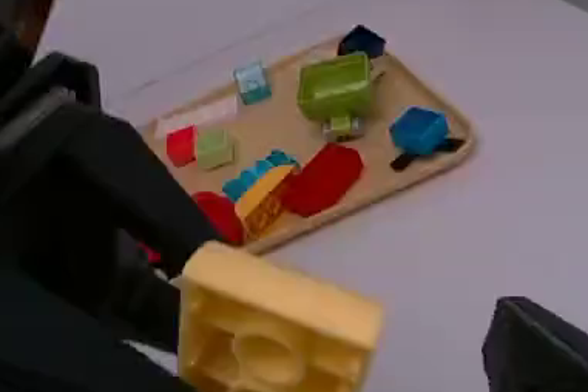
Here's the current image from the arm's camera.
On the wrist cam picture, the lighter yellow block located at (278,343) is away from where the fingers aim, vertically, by 0.2 inches down.
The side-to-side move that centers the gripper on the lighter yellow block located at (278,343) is 0.3 inches to the right.
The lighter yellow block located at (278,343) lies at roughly 3.9 inches from the camera.
